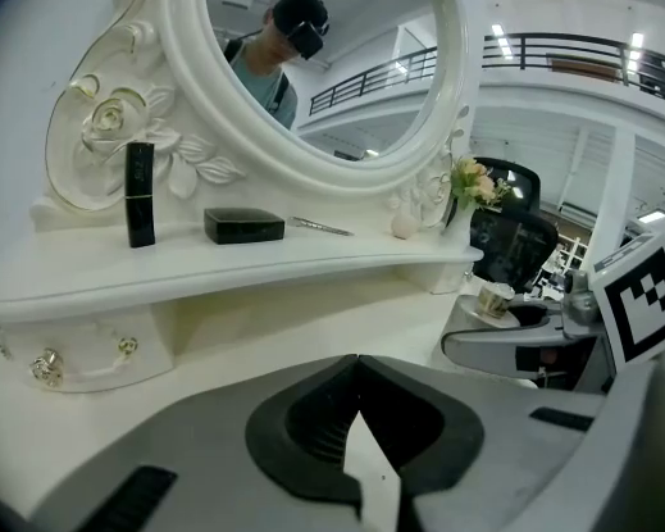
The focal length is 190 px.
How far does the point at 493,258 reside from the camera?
57.1 centimetres

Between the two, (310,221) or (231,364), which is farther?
(310,221)

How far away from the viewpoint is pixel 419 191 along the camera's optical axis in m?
0.350

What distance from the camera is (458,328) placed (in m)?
0.146

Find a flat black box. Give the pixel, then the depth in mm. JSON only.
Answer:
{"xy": [245, 227], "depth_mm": 157}

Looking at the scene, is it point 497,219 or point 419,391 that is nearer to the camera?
point 419,391

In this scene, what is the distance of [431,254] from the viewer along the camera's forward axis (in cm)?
24.5

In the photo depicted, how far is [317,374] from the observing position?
3.35 inches

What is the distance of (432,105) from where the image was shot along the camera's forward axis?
30.0 cm

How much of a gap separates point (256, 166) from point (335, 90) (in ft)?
15.685

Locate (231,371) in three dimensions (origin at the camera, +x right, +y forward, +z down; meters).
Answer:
(-0.087, 0.147, 0.088)

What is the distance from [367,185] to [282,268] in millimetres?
197

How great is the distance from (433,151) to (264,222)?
0.345 metres

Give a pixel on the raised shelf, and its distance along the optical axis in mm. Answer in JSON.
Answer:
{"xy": [204, 271], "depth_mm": 112}

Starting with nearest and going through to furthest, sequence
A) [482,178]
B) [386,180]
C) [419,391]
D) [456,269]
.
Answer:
[419,391] → [386,180] → [456,269] → [482,178]

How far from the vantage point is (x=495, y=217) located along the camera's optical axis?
501 millimetres

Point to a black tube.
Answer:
(141, 194)

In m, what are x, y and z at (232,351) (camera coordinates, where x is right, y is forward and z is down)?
(-0.093, 0.165, 0.079)

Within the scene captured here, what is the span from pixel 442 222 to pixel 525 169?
1.258 ft

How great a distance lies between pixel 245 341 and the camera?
0.588 ft
